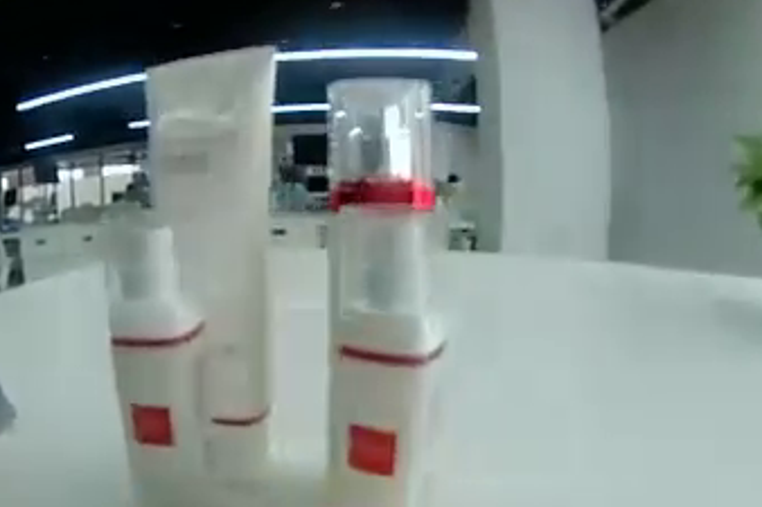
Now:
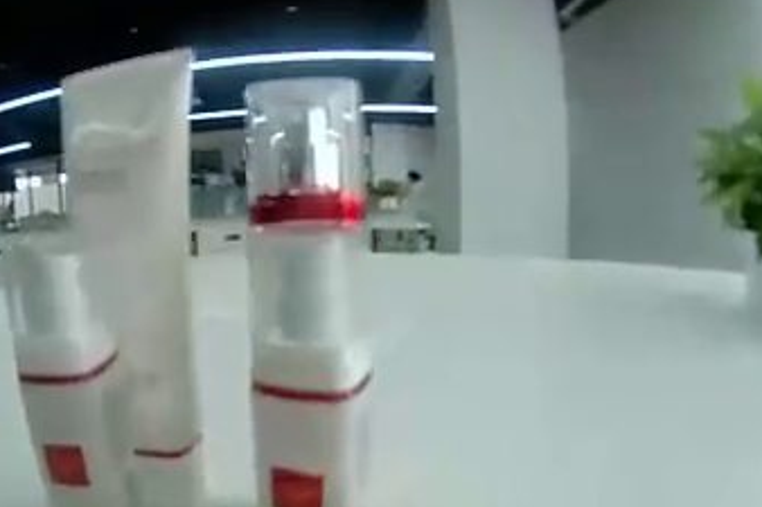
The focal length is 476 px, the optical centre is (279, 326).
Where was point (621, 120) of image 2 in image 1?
[661, 123]
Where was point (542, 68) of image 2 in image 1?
[584, 69]
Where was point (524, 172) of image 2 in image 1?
[566, 173]
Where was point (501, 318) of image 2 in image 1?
[544, 315]
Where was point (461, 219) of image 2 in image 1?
[503, 220]
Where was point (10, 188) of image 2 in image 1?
[52, 179]
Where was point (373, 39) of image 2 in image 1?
[415, 37]
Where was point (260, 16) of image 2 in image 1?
[303, 13]
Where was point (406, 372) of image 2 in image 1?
[454, 362]
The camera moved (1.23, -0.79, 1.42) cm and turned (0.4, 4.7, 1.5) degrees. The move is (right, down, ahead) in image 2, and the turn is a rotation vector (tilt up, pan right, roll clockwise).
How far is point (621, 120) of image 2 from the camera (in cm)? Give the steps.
Match in image 1: (661, 123)
Lens distortion: too large to triangulate
Depth ~ 217.4 cm
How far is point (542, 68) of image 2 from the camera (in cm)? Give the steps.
Match in image 1: (584, 69)
Lens distortion: too large to triangulate
Depth ~ 213.4 cm
